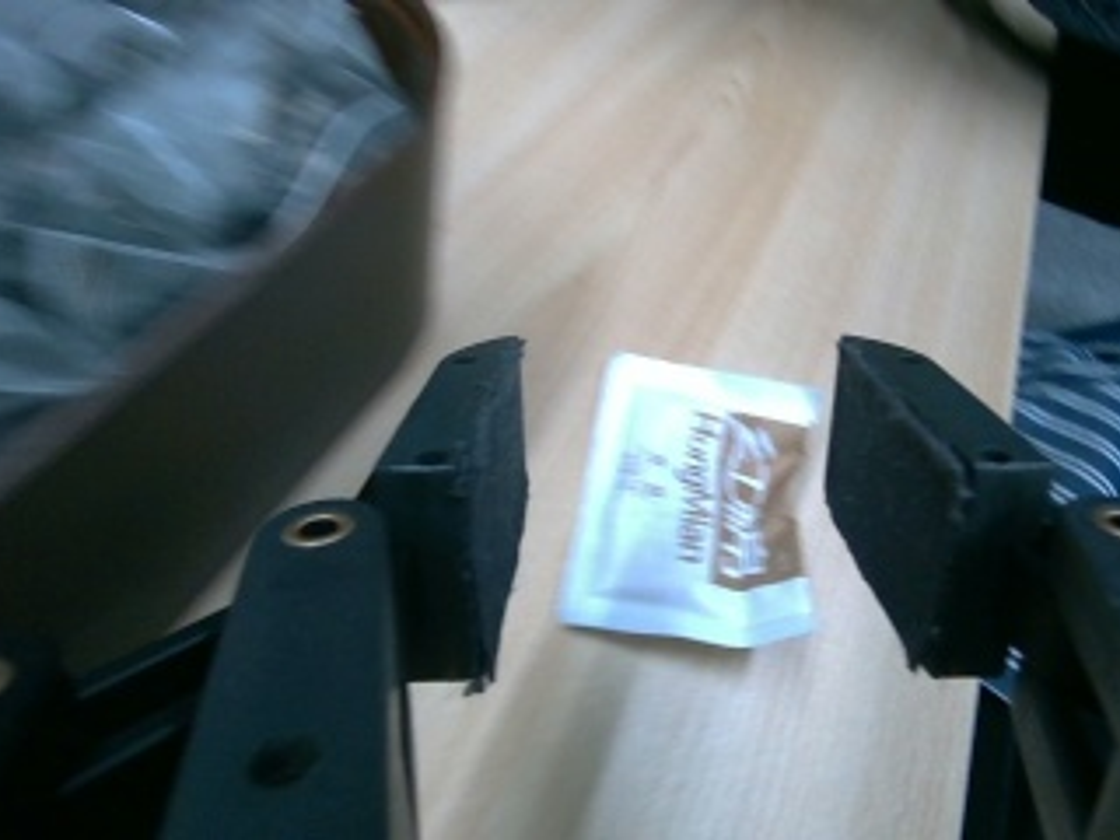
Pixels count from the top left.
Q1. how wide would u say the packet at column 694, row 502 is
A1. 4.9 centimetres.

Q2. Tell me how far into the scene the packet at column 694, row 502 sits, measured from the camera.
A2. 17.2 centimetres.

